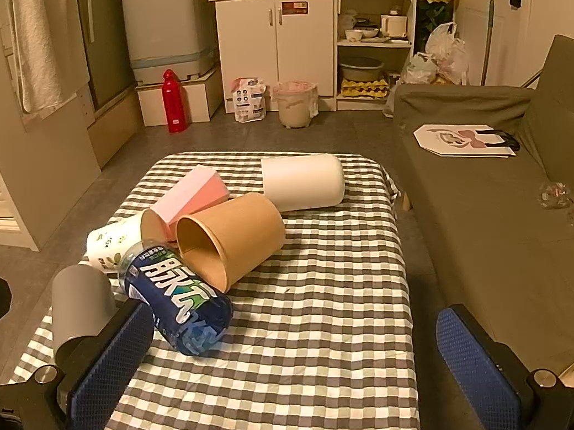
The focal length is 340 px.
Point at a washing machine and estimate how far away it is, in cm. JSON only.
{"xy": [166, 7], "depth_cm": 161.4}
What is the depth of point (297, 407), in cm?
24.1
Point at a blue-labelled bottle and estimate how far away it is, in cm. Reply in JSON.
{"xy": [194, 316], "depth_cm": 25.1}
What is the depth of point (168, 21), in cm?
167.2
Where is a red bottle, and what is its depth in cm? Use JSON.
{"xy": [173, 99], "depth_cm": 185.8}
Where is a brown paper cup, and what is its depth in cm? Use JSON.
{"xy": [224, 241], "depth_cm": 30.3}
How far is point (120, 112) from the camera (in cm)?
179.2
